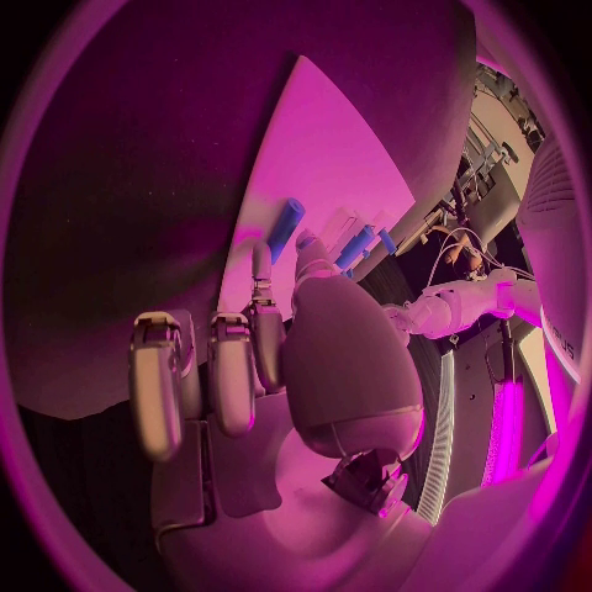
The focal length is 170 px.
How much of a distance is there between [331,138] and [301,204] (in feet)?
0.154

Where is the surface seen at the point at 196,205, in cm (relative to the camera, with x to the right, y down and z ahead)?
(-5.4, -4.1, 8.0)

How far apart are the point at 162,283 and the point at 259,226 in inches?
3.24

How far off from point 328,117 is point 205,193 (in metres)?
0.079

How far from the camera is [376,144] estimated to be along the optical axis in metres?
0.109

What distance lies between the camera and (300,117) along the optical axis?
2.68 inches

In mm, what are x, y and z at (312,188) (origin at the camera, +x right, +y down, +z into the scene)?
(16, -66, 116)

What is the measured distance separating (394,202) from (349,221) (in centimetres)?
13.9

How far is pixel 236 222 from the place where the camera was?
10.8 cm

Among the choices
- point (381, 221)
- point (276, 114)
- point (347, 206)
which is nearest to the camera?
point (276, 114)

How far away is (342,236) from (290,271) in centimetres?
7.5

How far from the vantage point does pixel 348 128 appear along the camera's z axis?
8.6 centimetres

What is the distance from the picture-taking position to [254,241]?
0.128 meters

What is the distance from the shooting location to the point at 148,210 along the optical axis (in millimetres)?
62

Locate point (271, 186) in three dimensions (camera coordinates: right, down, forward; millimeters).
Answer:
(-12, -55, 96)

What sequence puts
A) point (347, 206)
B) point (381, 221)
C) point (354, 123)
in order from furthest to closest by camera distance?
point (381, 221)
point (347, 206)
point (354, 123)

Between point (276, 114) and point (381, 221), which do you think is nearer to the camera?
point (276, 114)

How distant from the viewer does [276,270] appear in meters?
0.193

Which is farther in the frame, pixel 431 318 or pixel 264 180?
pixel 431 318

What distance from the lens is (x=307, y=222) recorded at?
0.149 m

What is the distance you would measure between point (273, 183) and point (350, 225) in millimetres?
110

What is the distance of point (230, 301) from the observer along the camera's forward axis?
17.9 centimetres

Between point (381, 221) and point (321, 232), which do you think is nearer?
point (321, 232)
